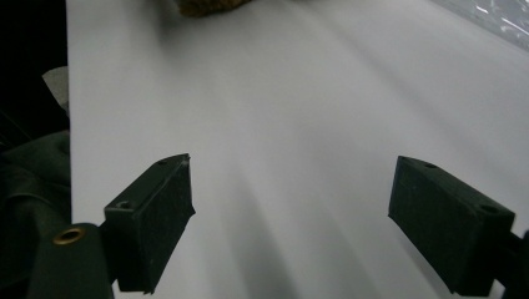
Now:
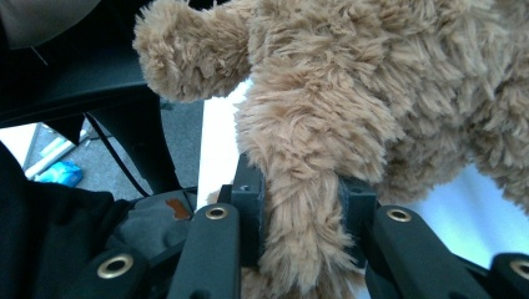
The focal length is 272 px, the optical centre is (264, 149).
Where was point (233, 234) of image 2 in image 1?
on the gripper
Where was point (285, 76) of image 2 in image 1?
out of view
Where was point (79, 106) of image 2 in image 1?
out of view
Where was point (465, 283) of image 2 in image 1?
on the gripper
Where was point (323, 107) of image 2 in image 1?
out of view
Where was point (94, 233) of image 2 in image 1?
out of view
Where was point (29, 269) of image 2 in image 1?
out of view
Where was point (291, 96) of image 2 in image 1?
out of view
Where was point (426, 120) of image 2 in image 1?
out of view
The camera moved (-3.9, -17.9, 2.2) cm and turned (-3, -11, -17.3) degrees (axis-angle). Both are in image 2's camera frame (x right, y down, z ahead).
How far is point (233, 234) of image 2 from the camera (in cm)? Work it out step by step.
Match in image 1: it moves with the camera, so can't triangulate
Depth ≈ 6.1 cm
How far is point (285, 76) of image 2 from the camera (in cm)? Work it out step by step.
Match in image 1: out of view, so can't triangulate
Depth ≈ 8.8 cm
